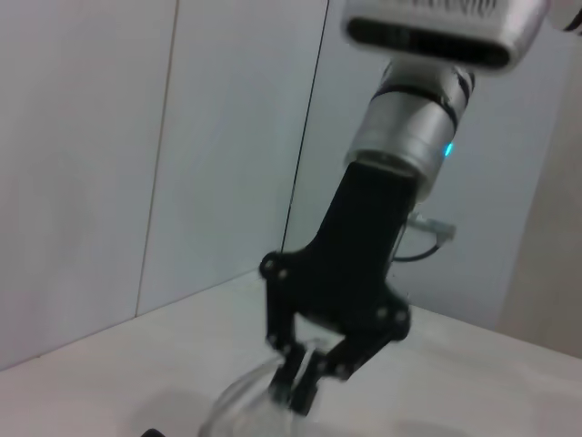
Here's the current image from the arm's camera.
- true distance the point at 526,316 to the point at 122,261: 85.9 centimetres
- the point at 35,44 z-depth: 44.9 centimetres
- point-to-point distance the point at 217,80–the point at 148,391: 38.1 centimetres
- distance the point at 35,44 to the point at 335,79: 59.0 centimetres
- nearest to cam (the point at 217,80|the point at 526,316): The point at 217,80
